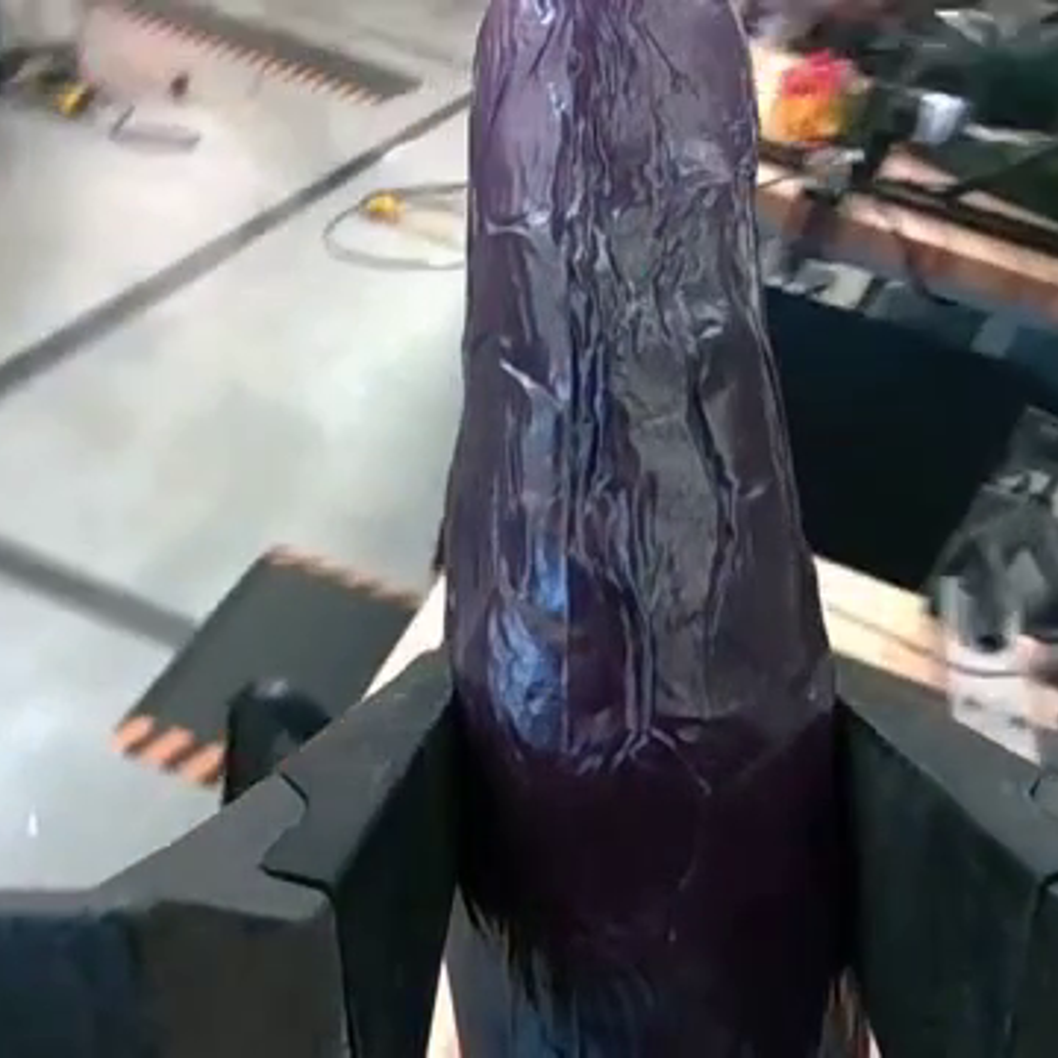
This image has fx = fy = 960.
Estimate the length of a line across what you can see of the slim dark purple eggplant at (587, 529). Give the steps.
Physical size ≈ 3.4 cm
Edge pixels: (447, 533), (800, 525)
Size in pixels = √((800 − 447)² + (533 − 525)²) = 353 px
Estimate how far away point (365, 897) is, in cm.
6.7
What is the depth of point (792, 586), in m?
0.085
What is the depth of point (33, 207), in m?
2.546
